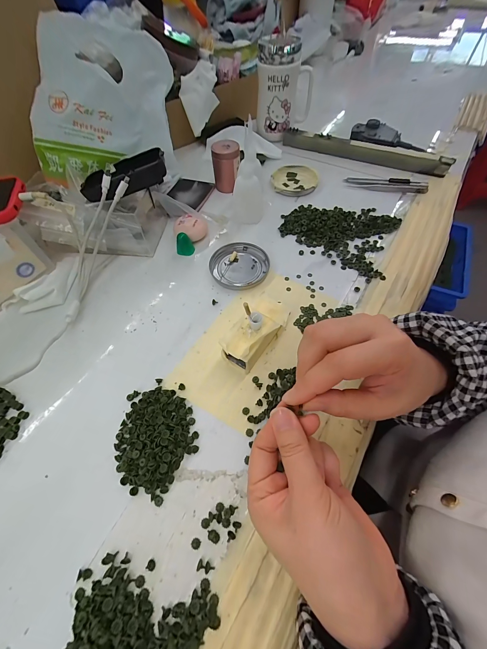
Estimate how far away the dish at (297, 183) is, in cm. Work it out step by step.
Edge pixels: (270, 180), (318, 180)
Real size ≈ 8.4 cm
Size in the image = 318 - 270 = 48 px
Focal length ≈ 260 px
Depth = focal length * real size / size in the image = 260 * 8.4 / 48 = 45.5 cm
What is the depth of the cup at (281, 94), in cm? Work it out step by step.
Edge pixels: (280, 33), (279, 141)
Real size ≈ 20.3 cm
Size in the image = sqrt((280 - 279)^2 + (141 - 33)^2) = 108 px
Depth = focal length * real size / size in the image = 260 * 20.3 / 108 = 48.9 cm
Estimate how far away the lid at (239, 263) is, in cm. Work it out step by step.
Edge pixels: (208, 266), (270, 266)
Real size ≈ 8.3 cm
Size in the image = 270 - 208 = 62 px
Depth = focal length * real size / size in the image = 260 * 8.3 / 62 = 34.8 cm
